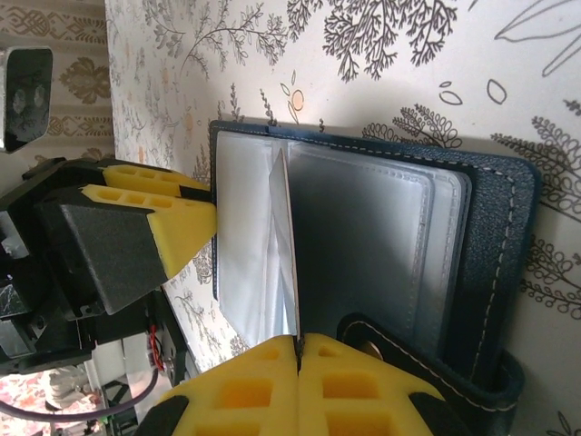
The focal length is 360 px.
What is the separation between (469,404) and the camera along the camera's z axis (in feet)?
0.23

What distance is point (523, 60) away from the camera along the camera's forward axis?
0.07m

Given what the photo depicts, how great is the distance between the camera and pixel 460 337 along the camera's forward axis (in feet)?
0.26

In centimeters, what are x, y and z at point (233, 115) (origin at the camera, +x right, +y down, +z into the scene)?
(-3.0, -5.1, 17.6)

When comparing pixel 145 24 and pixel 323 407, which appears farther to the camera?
pixel 145 24

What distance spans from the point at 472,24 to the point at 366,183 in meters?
0.04

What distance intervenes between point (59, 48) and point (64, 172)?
432mm

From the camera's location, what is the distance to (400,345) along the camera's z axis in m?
0.08

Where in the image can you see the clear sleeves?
(363, 245)

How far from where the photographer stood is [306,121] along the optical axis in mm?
127

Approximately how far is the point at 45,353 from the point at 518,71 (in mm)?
399

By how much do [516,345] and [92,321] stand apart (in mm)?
377

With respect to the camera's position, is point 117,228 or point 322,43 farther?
point 117,228

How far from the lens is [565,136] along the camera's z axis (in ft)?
0.21

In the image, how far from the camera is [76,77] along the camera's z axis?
523 mm

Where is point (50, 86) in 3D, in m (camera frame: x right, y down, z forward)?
(-0.122, -0.066, 0.177)

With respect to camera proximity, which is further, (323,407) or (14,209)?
(14,209)

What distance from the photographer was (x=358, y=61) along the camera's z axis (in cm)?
10.3
